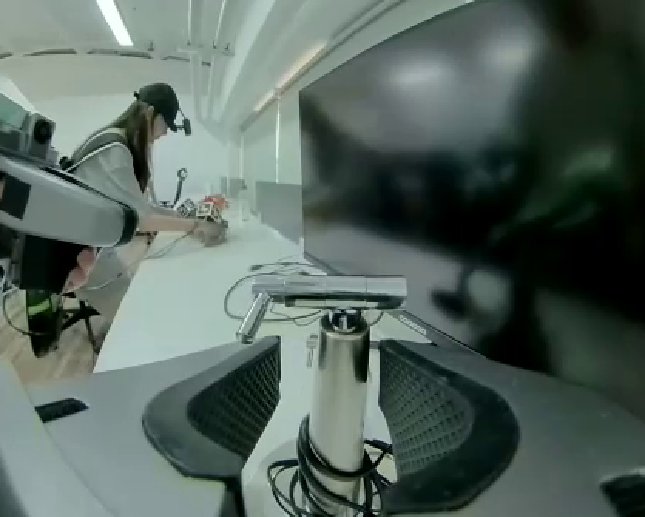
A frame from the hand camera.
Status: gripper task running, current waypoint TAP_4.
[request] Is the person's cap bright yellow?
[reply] No, it's black.
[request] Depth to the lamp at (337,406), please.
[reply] 10.8 centimeters
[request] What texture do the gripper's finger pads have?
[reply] They have a dark, mesh-like grid texture.
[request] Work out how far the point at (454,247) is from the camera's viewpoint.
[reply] 20.8 centimeters
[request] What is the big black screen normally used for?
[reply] It is normally used for displaying images or video.
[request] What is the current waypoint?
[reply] TAP_4
